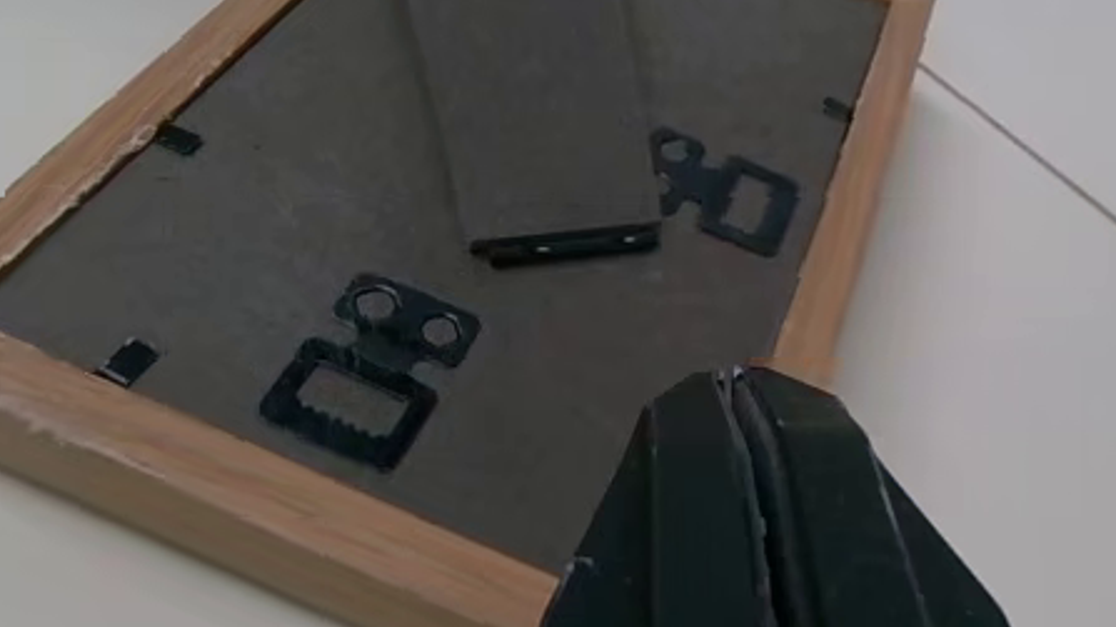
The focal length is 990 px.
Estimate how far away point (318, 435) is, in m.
0.130
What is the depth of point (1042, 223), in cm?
22.0
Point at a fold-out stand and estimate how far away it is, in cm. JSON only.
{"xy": [518, 41], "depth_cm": 17.9}
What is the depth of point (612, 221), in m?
0.161
